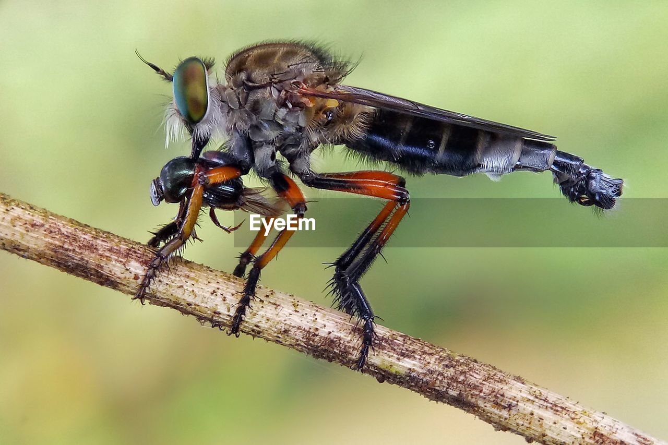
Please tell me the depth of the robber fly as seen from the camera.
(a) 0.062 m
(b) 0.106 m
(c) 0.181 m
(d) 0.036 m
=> d
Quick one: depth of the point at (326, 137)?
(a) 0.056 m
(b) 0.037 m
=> b
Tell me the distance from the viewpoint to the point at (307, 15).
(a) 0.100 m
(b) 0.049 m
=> b
